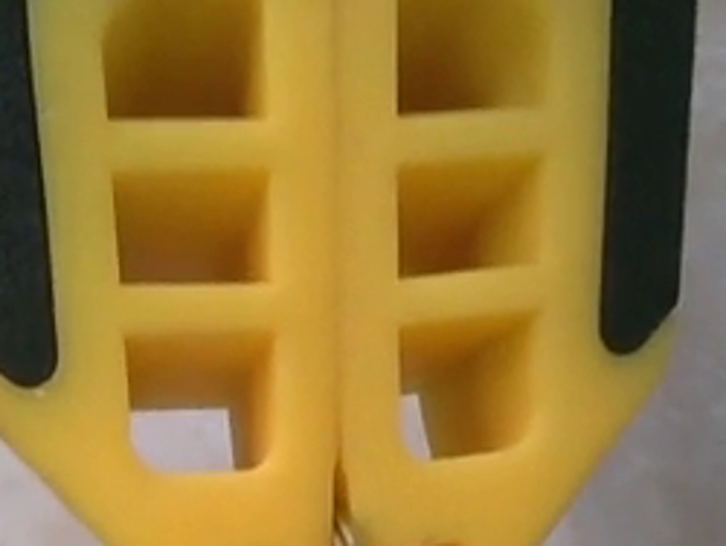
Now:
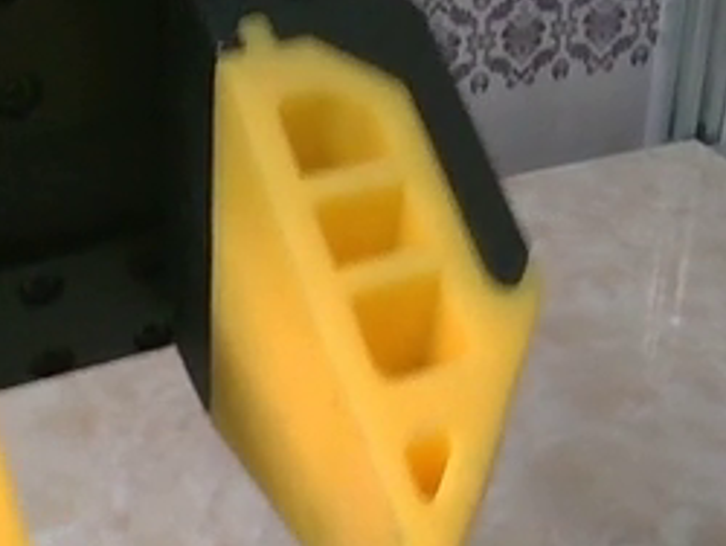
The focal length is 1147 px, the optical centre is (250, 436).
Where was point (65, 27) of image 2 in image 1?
out of view
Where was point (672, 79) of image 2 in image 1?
out of view
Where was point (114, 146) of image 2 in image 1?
out of view
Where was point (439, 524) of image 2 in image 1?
moved
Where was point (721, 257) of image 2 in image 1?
out of view
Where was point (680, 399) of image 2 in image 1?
out of view
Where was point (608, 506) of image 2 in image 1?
out of view
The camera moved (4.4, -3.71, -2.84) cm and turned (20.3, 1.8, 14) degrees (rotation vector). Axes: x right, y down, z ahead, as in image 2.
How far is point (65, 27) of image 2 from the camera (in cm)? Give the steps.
Match in image 1: out of view, so can't triangulate
Depth: about 13.6 cm
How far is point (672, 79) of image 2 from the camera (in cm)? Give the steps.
Match in image 1: out of view, so can't triangulate
Depth: about 78.7 cm
